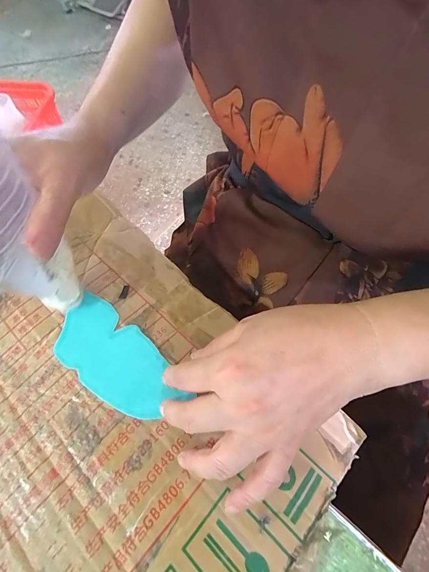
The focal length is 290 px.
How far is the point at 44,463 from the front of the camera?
223 mm

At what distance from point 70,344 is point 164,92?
264mm

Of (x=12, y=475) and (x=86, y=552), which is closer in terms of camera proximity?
(x=86, y=552)

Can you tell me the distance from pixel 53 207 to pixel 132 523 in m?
0.229

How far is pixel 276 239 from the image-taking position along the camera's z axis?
31.2 centimetres

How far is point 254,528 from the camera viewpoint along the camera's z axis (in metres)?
0.200

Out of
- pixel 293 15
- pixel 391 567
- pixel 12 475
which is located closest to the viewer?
pixel 293 15

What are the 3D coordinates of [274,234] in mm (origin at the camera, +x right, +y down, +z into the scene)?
(64, -55, 312)

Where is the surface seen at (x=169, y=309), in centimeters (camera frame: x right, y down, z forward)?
(-4.4, 2.3, 28.7)

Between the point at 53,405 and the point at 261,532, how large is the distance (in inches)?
7.27

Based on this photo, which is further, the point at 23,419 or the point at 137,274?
the point at 137,274

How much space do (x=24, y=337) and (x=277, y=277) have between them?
0.843ft

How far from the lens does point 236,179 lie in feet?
1.178

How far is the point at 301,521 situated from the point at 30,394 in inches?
9.21

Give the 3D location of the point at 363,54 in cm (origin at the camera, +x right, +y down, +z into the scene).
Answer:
(7.6, -11.8, 14.8)

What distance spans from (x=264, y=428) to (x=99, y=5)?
283.1cm

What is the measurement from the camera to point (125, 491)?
211 millimetres

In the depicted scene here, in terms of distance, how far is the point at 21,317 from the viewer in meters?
0.280

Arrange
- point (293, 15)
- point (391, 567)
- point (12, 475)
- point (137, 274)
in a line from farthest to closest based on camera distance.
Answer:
point (137, 274) → point (12, 475) → point (391, 567) → point (293, 15)

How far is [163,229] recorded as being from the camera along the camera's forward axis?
1.254m

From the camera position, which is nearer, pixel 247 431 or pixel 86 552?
pixel 247 431

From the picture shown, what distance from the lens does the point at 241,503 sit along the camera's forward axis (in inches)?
7.38

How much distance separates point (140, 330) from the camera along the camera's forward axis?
26.9cm
